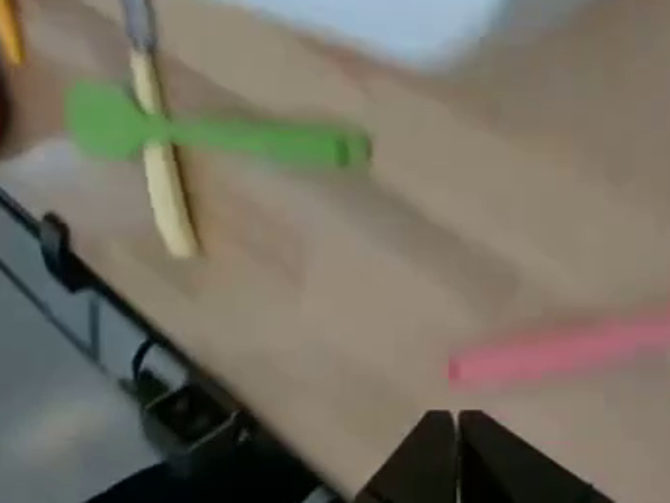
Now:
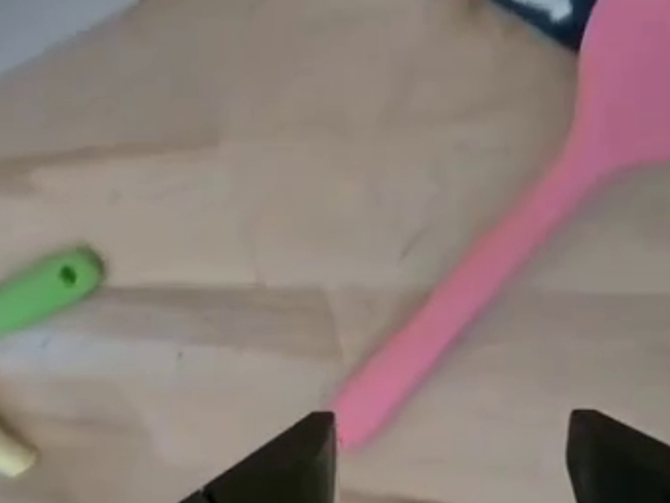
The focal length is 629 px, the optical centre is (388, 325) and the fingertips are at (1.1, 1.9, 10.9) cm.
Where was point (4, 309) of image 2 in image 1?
[270, 141]
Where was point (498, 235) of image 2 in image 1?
out of view
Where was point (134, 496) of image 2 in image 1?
[250, 323]
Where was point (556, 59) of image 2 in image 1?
out of view
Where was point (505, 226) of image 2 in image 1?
out of view
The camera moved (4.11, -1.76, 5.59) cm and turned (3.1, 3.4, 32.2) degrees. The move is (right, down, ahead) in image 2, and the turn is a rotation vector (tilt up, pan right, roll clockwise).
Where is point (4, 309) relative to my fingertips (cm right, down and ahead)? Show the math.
In image 1: (270, 141)
Lens distortion: small
Corrected for the turn = (270, 141) rotated by (-3.1, -3.4, -32.2) degrees = (163, 274)
Parallax in x = 163 - 4 = 159 px
Pixels from centre = 163 - 388 = -225 px
Depth = (focal length · move right - pixels from centre · move ahead) / parallax = (629 · 4.11 - (-225) · 5.59) / 159 = (2585.19 - (-1257.75)) / 159 = 3842.94 / 159 = 24.2 cm
Right of the camera = (x - centre x) · depth / focal length = (4 - 388) · 24.2 / 629 = -14.8 cm
Down from the camera = (y - centre y) · depth / focal length = (309 - 325) · 24.2 / 629 = -0.6 cm
Offset = (right, down, depth) - fingertips = (-14.8, -0.6, 24.2) - (1.1, 1.9, 10.9) = (-15.9, -2.5, 13.3) cm
Between the fingers? no
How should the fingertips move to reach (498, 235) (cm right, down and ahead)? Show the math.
In image 1: out of view, so can't triangulate
Estimated depth ≈ 15.8 cm
Right of the camera = (x - centre x) · depth / focal length = (498 - 388) · 15.8 / 629 = 2.8 cm
Down from the camera = (y - centre y) · depth / focal length = (235 - 325) · 15.8 / 629 = -2.3 cm
Offset = (right, down, depth) - fingertips = (2.8, -2.3, 15.8) - (1.1, 1.9, 10.9) = (1.7, -4.2, 4.9) cm
Between the fingers? no
